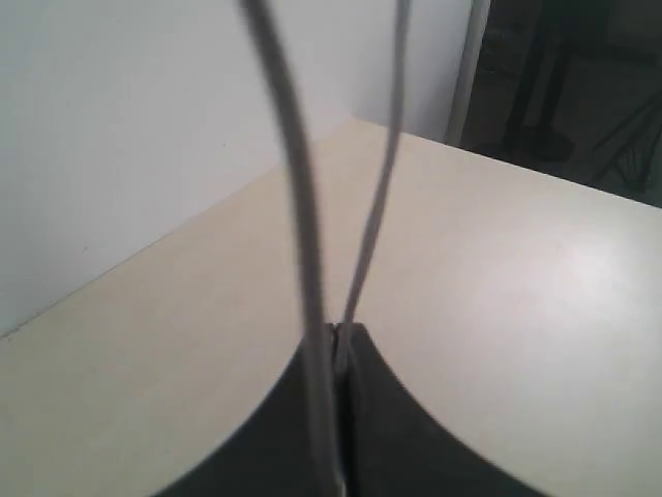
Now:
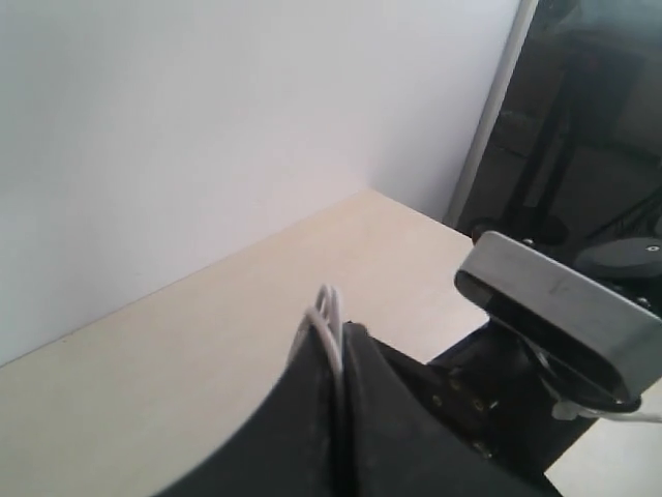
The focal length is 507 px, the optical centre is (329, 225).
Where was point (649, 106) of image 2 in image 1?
[642, 0]
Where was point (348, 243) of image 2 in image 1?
[338, 182]
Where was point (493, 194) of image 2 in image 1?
[490, 120]
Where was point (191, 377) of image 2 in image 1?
[167, 362]
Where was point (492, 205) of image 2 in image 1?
[490, 132]
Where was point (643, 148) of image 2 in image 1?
[641, 47]
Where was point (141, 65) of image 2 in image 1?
out of view
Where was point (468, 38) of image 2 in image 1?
out of view
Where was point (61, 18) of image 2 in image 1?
out of view
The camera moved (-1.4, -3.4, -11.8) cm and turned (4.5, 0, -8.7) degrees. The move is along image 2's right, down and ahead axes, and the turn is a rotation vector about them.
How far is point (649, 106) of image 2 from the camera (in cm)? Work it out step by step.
Match in image 1: (642, 0)
Lens distortion: small
With the camera's turn undone = (642, 0) rotated by (-4.5, 0, 8.7) degrees = (660, 94)
Disparity in y = 94 - 106 = -12 px
Pixels from centre = 94 - 225 = -131 px
Depth = (focal length * move down - pixels from centre * move ahead) / disparity = (507 * (-3.4) - (-131) * (-11.8)) / (-12) = (-1723.8 - 1545.8) / (-12) = -3269.6 / (-12) = 272.5 cm
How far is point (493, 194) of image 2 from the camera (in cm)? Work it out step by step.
Match in image 1: (490, 120)
Lens distortion: small
With the camera's turn undone = (490, 120) rotated by (-4.5, 0, 8.7) degrees = (499, 186)
Disparity in y = 186 - 194 = -8 px, too small to triangulate
Estimated depth ≈ 280.5 cm
